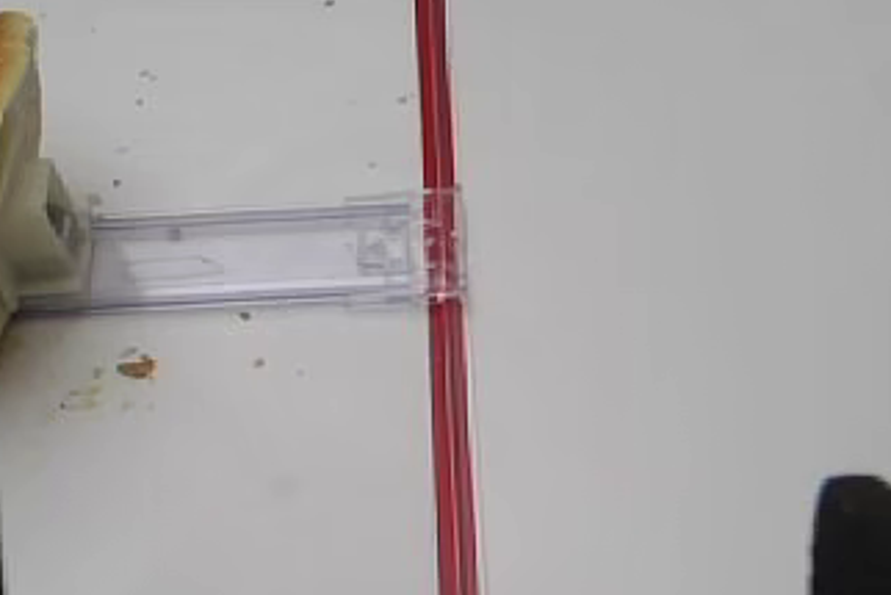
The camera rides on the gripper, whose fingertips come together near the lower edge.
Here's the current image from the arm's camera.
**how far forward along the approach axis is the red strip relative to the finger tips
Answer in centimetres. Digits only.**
21.7

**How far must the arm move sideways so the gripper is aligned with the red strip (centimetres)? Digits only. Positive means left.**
-1.3

